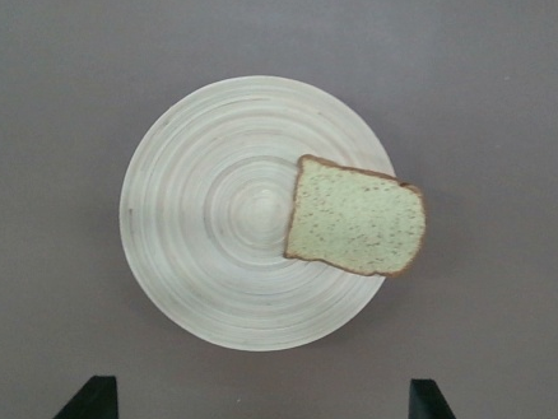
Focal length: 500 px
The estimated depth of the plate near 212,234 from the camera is 22.0in.
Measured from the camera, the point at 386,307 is 23.0in away.
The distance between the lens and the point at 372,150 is 20.3in.
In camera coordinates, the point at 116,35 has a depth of 20.9in.
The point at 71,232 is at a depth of 22.6in.
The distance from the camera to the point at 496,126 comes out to 21.3in.
